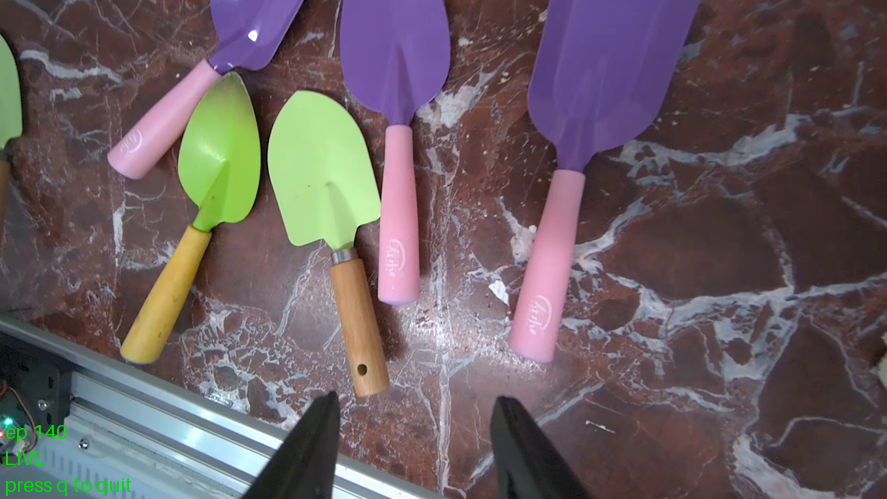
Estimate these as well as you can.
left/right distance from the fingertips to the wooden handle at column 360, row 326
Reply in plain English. 3.6 centimeters left.
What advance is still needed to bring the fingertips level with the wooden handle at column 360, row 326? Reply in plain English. 10.1 centimeters forward.
